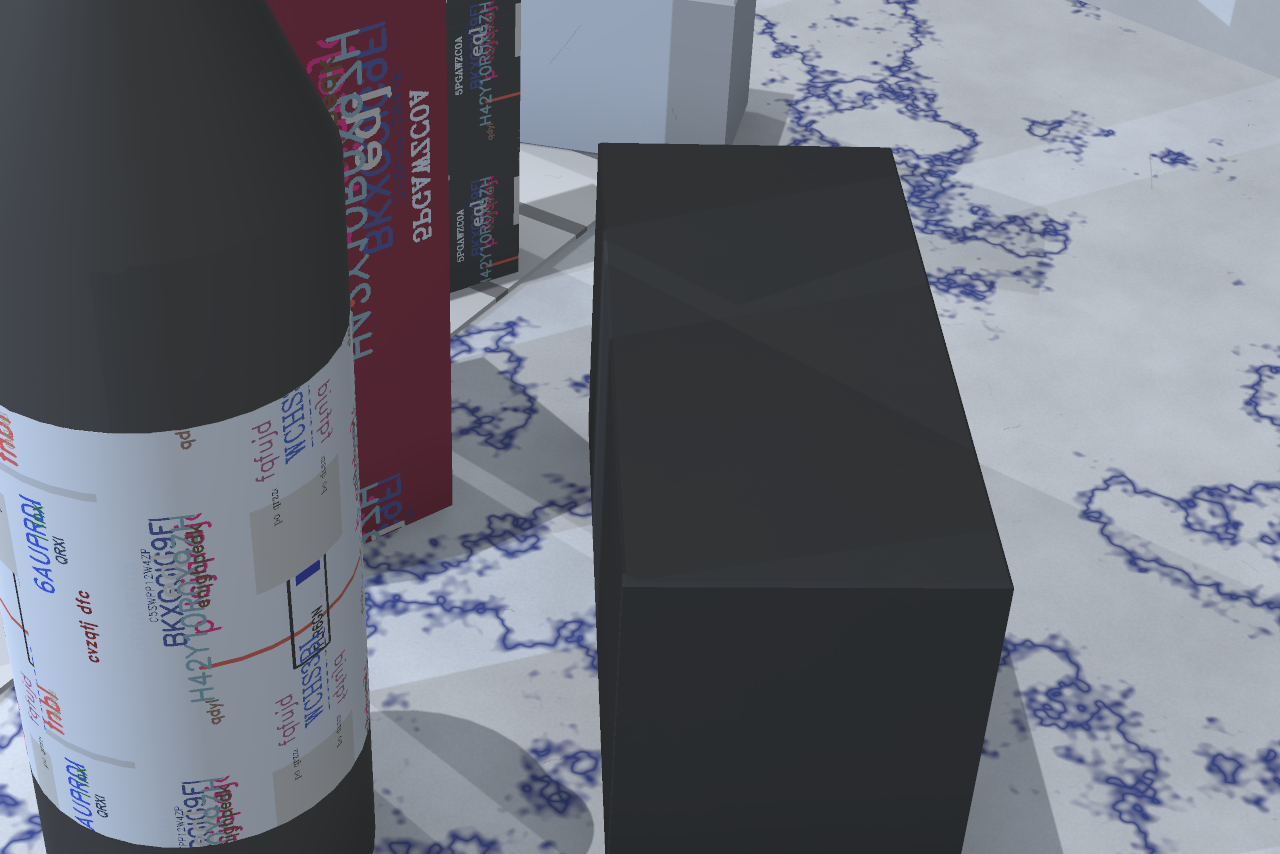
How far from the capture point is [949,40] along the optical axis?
85.4cm

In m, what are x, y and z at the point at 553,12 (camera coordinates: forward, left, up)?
(0.733, 0.030, 0.145)

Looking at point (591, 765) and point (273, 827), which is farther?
point (591, 765)

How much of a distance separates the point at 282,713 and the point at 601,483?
130mm

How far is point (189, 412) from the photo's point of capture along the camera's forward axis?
37.9cm

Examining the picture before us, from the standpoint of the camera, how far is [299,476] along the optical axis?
0.403m

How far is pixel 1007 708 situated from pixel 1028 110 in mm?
332

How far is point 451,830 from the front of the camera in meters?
0.504

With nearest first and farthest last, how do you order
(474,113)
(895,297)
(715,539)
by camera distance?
(715,539) < (895,297) < (474,113)

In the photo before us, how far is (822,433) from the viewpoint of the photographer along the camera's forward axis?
1.554 feet

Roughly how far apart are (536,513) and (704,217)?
0.352ft

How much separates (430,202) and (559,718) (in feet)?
0.445

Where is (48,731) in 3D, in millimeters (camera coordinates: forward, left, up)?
(436, 123, -63)

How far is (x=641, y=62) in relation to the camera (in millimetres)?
738

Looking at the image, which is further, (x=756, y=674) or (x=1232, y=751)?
(x=1232, y=751)

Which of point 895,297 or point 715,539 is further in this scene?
point 895,297

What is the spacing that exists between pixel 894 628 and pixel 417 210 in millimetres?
173

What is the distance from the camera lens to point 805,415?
1.571ft

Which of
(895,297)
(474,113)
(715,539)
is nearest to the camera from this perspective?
(715,539)

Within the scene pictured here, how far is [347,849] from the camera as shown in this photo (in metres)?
0.476

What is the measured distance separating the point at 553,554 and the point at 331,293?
0.677 ft

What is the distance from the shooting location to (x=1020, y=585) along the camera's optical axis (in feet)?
1.920

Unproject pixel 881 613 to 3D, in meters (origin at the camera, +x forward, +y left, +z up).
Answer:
(0.438, -0.050, -0.039)
